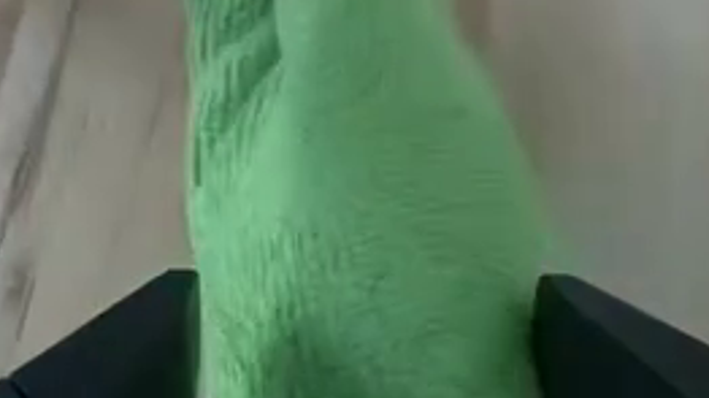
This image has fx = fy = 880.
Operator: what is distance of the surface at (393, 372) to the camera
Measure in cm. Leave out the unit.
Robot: 10.6
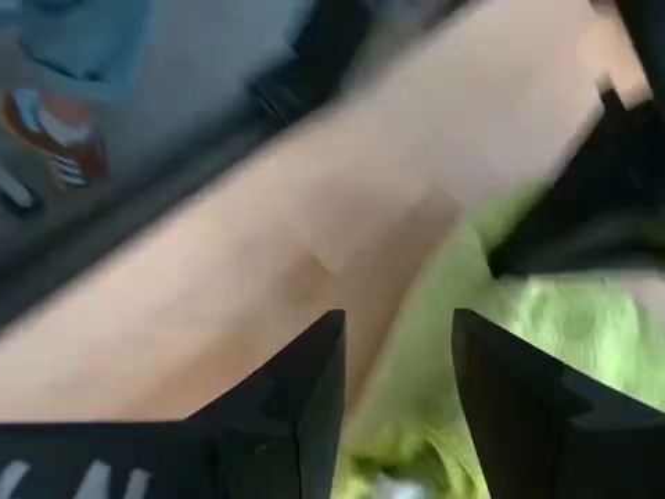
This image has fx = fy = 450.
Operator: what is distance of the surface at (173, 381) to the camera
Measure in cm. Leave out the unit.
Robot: 13.1
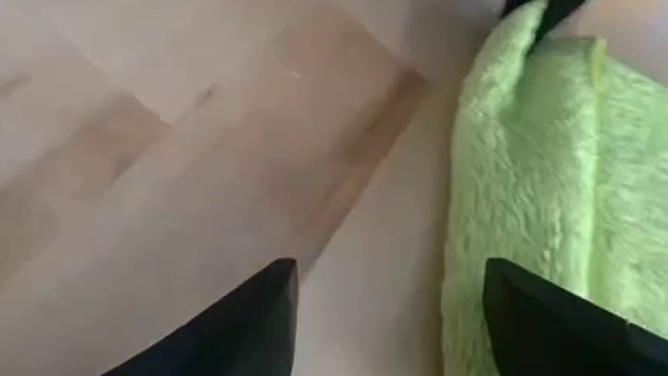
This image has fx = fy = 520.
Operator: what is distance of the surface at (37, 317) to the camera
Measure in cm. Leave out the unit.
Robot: 8.7
